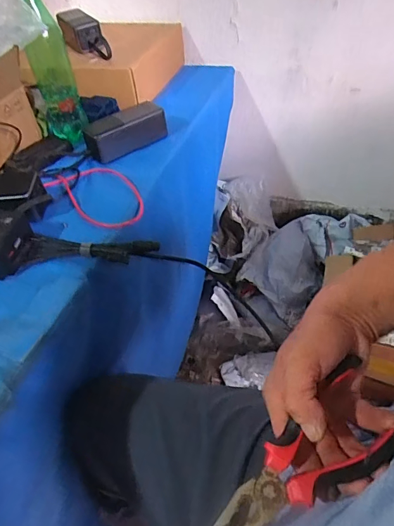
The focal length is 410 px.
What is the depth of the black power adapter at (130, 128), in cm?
67.5
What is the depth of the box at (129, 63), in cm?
85.3
